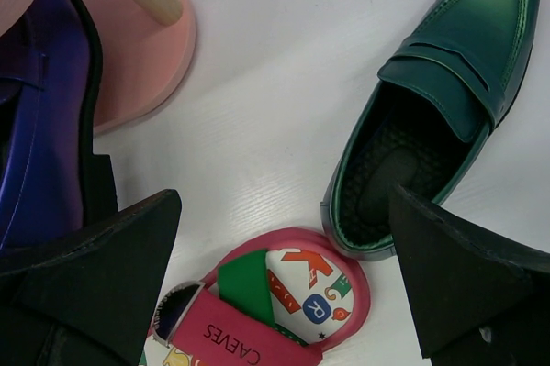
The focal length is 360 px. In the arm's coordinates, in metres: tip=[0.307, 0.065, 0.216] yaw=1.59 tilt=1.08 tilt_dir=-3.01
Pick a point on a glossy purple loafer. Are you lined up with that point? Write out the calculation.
Glossy purple loafer: at (58, 190)
Where the gripper would land if it went straight down: (322, 206)
Offset right in the picture: about -0.187 m
Offset up in the picture: about 0.014 m
Picture right, in the arm's axes = (cos(yaw), sin(yaw)) = (cos(1.59), sin(1.59)) = (-0.019, 1.000)
Picture up, in the arm's axes = (-sin(yaw), cos(yaw)) = (-1.000, -0.019)
Move = offset right * picture right + offset up * picture up = -0.187 * (-0.019, 1.000) + 0.014 * (-1.000, -0.019) = (-0.010, -0.187) m
New position = tip + move = (0.307, 0.065) + (-0.010, -0.187) = (0.297, -0.122) m
Distance to move = sqrt((-0.010)^2 + (-0.187)^2) = 0.187 m
Lined up (within 0.02 m)? 0.187 >= 0.02, so no
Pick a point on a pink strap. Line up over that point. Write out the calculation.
Pink strap: at (225, 338)
Where the gripper would land if it went straight down: (322, 206)
Offset right in the picture: about -0.075 m
Offset up in the picture: about -0.093 m
Picture right, in the arm's axes = (cos(yaw), sin(yaw)) = (cos(1.59), sin(1.59)) = (-0.019, 1.000)
Picture up, in the arm's axes = (-sin(yaw), cos(yaw)) = (-1.000, -0.019)
Move = offset right * picture right + offset up * picture up = -0.075 * (-0.019, 1.000) + (-0.093) * (-1.000, -0.019) = (0.094, -0.073) m
New position = tip + move = (0.307, 0.065) + (0.094, -0.073) = (0.401, -0.008) m
Distance to move = sqrt(0.094^2 + (-0.073)^2) = 0.119 m
Already lined up (within 0.02 m)? 0.119 >= 0.02, so no
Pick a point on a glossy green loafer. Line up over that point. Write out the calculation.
Glossy green loafer: at (447, 87)
Where the gripper would land if it went straight down: (322, 206)
Offset right in the picture: about 0.087 m
Offset up in the picture: about 0.076 m
Picture right, in the arm's axes = (cos(yaw), sin(yaw)) = (cos(1.59), sin(1.59)) = (-0.019, 1.000)
Picture up, in the arm's axes = (-sin(yaw), cos(yaw)) = (-1.000, -0.019)
Move = offset right * picture right + offset up * picture up = 0.087 * (-0.019, 1.000) + 0.076 * (-1.000, -0.019) = (-0.078, 0.086) m
New position = tip + move = (0.307, 0.065) + (-0.078, 0.086) = (0.229, 0.151) m
Distance to move = sqrt((-0.078)^2 + 0.086^2) = 0.116 m
Already lined up (within 0.02 m)? 0.116 >= 0.02, so no
